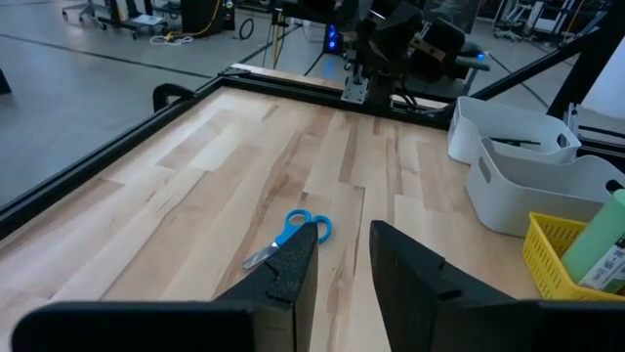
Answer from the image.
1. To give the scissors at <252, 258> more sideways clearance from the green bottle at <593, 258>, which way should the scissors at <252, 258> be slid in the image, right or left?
Left.
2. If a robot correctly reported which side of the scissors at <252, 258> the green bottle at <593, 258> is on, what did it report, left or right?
Right.
